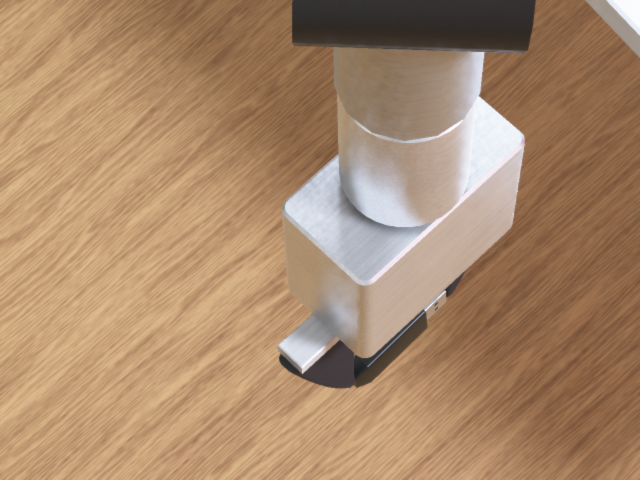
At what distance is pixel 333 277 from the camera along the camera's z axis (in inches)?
25.72

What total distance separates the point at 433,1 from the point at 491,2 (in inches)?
0.58

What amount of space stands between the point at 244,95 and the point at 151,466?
1.058ft

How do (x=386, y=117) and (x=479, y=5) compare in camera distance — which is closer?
(x=479, y=5)

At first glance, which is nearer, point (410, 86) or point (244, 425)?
point (410, 86)

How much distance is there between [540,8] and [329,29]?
1238 mm

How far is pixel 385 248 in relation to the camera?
64.2 centimetres

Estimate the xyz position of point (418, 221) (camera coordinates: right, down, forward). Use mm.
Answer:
(31, -6, 639)

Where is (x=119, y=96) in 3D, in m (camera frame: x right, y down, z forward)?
(-0.170, -0.122, 1.722)

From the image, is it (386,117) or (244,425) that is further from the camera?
(244,425)

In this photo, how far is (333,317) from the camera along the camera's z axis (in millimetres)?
684

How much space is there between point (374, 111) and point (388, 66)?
27 mm

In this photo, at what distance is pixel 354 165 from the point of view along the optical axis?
2.032 feet

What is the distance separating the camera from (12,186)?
5.601 ft

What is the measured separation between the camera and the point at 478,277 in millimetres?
1693

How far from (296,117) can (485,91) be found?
162 mm

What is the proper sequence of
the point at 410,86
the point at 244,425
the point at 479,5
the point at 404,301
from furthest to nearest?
1. the point at 244,425
2. the point at 404,301
3. the point at 410,86
4. the point at 479,5

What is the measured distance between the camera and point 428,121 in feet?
1.900

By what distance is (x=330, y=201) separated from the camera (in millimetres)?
650

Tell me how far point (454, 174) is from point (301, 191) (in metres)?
0.056

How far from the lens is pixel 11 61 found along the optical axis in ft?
5.669

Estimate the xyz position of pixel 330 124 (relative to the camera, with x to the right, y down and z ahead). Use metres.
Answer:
(0.009, -0.098, 1.717)

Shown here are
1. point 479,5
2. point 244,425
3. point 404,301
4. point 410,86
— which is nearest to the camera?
point 479,5
